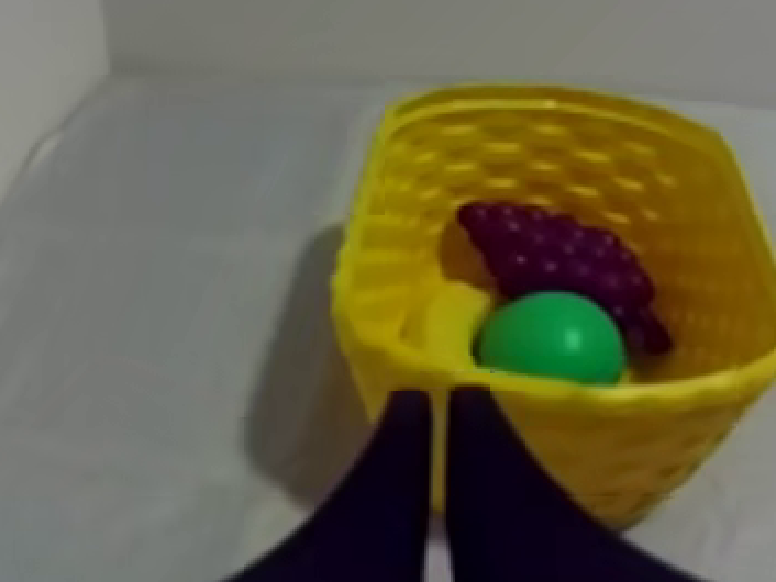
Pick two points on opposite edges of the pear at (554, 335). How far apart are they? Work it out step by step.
Actual span ~ 6.8 cm
Edge pixels: (482, 326), (624, 344)
Span in pixels = sqrt((624 - 482)**2 + (344 - 326)**2) = 143 px
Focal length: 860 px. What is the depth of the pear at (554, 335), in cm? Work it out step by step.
Distance from the camera = focal length * actual span / span in pixels = 860 * 6.8 / 143 = 40.9 cm
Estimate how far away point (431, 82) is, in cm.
71.0
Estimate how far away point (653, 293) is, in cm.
45.0
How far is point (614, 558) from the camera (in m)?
0.072
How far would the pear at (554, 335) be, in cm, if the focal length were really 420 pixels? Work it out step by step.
Distance from the camera = focal length * actual span / span in pixels = 420 * 6.8 / 143 = 20.0 cm
